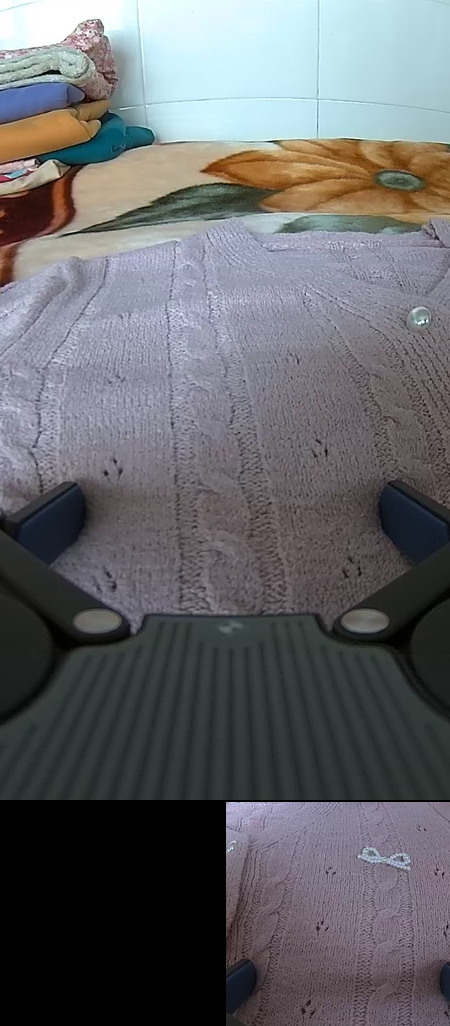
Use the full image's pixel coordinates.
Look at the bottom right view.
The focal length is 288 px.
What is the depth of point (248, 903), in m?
0.178
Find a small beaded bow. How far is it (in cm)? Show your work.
Pixel: (377, 858)
Edges: (361, 852), (410, 863)
Apparent size = √((410 - 361)² + (863 - 852)²) = 50 px
Physical size ≈ 3.7 cm
Distance from the camera = focal length · physical size / apparent size = 288 · 3.7 / 50 = 21.3 cm
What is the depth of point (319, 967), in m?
0.144
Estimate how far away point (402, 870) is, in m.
0.196
